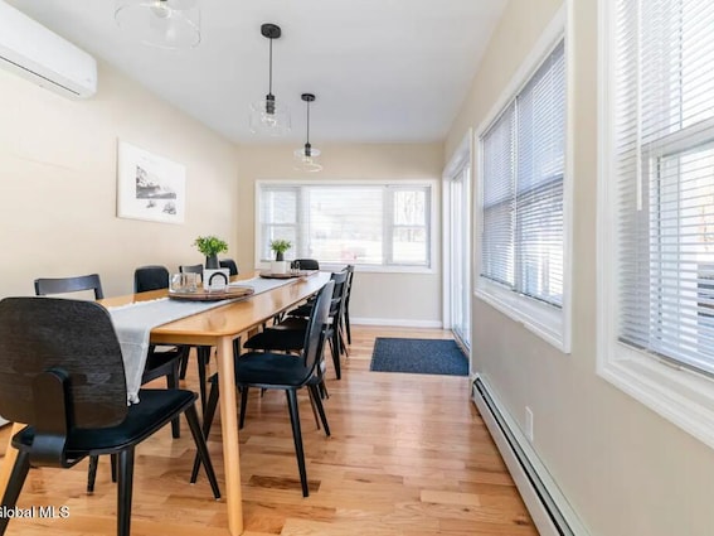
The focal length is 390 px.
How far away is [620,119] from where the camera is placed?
1140 millimetres

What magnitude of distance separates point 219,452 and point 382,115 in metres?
3.59

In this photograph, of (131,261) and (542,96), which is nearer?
(542,96)

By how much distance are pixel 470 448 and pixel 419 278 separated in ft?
11.2

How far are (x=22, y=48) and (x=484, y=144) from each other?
296 centimetres

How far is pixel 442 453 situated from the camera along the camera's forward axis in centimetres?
208

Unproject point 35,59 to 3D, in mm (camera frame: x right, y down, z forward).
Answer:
(-1931, -1249, 2285)

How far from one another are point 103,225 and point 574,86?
10.8 ft

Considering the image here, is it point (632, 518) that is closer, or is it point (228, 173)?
point (632, 518)

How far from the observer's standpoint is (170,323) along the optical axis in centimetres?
141

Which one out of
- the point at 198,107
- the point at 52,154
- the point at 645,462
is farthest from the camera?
the point at 198,107

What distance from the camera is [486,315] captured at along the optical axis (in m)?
2.77

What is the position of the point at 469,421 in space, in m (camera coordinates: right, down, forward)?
(0.69, 0.95, 2.47)

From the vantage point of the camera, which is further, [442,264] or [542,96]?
[442,264]

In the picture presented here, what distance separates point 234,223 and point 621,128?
5088 mm

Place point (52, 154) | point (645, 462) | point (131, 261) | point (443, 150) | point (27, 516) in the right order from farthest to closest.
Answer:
point (443, 150)
point (131, 261)
point (52, 154)
point (27, 516)
point (645, 462)

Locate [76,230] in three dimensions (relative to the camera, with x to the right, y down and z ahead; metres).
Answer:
(-2.09, -0.28, 2.84)

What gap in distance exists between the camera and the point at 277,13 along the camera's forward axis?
2.43 meters

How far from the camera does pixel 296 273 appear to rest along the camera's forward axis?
359 centimetres

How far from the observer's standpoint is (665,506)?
3.03ft

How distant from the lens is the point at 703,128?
880 millimetres

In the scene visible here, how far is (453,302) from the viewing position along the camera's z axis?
519cm

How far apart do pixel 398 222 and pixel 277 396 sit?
3.30m
